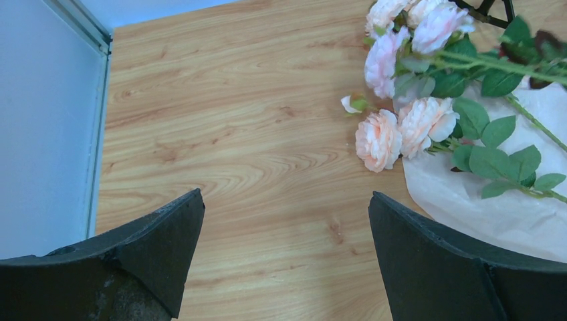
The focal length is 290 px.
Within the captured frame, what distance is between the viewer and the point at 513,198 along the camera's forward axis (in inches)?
13.30

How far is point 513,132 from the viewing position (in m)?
0.363

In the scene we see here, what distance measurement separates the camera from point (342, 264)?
33.9 centimetres

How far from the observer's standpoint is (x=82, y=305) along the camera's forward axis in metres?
0.061

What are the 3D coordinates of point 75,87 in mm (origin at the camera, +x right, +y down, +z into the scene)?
(-360, -127, 481)

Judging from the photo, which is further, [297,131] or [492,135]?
[297,131]

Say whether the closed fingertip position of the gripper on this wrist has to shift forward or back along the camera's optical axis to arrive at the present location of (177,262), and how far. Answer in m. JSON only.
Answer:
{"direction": "back", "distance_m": 0.037}

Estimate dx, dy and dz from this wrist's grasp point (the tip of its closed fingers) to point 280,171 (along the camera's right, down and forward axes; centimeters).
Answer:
(-1.0, -0.6, 23.9)

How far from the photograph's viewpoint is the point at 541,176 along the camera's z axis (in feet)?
1.092

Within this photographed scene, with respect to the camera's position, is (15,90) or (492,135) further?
(15,90)

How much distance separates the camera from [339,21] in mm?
465

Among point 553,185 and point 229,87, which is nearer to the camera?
point 553,185

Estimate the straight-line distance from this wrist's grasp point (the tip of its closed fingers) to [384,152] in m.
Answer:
0.215

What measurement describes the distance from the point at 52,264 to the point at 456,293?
0.092m

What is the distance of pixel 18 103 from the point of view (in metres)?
0.381

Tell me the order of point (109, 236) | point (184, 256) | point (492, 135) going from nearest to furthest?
point (109, 236)
point (184, 256)
point (492, 135)

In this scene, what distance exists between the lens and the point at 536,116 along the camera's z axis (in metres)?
0.367

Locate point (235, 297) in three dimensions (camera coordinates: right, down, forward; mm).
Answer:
(-63, 160, 341)

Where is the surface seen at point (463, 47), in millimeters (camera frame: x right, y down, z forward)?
(200, -133, 327)

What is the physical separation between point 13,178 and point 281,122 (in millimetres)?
350

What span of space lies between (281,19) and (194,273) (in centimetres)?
41.2

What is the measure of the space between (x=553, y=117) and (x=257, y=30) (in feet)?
1.439

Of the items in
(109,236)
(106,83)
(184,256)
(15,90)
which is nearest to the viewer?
(109,236)

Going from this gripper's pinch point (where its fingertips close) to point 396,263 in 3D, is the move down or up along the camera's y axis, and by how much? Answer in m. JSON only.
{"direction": "down", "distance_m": 0.022}

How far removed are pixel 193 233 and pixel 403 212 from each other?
9.1 centimetres

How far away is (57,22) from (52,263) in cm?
57.9

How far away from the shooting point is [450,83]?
1.106 ft
